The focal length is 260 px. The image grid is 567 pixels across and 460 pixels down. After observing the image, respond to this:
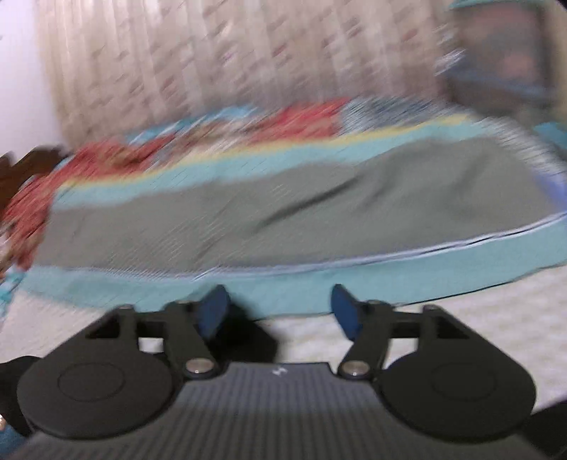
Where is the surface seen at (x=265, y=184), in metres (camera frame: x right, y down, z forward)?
(-0.024, -0.090, 0.528)

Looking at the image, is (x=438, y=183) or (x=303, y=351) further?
(x=438, y=183)

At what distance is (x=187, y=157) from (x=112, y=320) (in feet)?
2.213

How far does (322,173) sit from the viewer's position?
19.10 inches

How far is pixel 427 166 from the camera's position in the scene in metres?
0.412

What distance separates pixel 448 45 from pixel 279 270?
108.5 centimetres

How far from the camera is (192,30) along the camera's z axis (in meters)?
0.835

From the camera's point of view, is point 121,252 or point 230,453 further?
point 121,252

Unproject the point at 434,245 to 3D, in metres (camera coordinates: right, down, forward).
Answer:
(0.237, 0.025, 0.350)

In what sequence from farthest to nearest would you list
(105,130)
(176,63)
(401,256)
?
(105,130) → (176,63) → (401,256)

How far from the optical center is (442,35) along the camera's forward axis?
683 millimetres

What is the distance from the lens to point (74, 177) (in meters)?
0.813

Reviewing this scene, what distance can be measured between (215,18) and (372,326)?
1176 millimetres

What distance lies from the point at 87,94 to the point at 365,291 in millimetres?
1548

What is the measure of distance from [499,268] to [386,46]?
941 mm

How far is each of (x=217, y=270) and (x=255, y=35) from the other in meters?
0.929

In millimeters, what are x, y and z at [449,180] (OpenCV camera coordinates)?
(294, -83, 382)

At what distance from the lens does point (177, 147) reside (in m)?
0.856

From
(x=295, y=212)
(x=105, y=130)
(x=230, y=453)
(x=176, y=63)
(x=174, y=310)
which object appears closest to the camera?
(x=230, y=453)

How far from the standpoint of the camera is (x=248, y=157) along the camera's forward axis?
597 millimetres

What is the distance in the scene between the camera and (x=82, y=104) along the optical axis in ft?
3.458

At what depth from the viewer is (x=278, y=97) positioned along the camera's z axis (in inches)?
39.41
